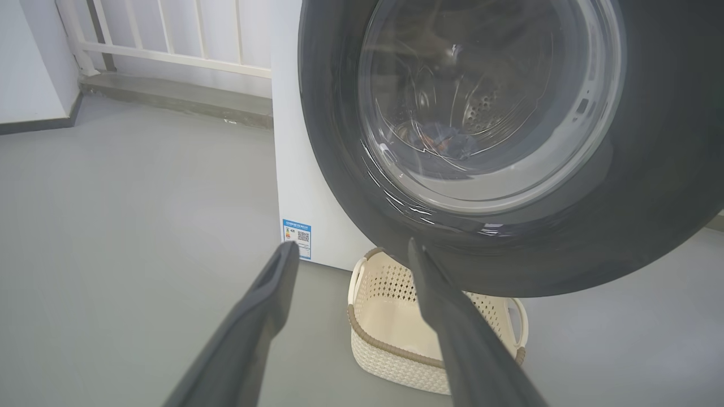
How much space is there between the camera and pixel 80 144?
101.9 cm

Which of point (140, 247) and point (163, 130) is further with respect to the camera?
point (163, 130)

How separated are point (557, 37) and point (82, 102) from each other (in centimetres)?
201.0

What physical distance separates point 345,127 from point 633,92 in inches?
15.39

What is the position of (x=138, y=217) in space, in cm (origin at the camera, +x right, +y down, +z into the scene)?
(-64.9, -0.3, 75.6)

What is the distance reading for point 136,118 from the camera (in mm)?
1265

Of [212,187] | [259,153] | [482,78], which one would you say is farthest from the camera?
[259,153]

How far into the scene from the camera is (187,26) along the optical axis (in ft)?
4.05

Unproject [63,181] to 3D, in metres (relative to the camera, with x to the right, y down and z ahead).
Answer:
(-0.993, -0.123, 0.836)

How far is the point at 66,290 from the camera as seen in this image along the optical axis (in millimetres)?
547

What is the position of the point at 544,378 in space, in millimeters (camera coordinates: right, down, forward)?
(361, 326, 545)

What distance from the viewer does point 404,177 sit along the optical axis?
478 mm

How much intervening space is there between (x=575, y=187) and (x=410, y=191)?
243 millimetres

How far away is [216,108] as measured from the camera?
1.31 meters

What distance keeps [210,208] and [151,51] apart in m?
1.14

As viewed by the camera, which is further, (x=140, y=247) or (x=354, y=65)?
(x=140, y=247)

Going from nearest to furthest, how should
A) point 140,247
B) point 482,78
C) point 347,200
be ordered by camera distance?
point 482,78 < point 347,200 < point 140,247

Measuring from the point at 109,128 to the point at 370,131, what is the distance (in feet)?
4.46

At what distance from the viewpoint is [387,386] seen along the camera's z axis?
49.7 cm

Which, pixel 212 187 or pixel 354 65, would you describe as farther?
pixel 212 187

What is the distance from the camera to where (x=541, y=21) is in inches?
13.53

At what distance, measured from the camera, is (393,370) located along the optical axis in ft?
1.49

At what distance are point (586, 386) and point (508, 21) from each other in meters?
0.69
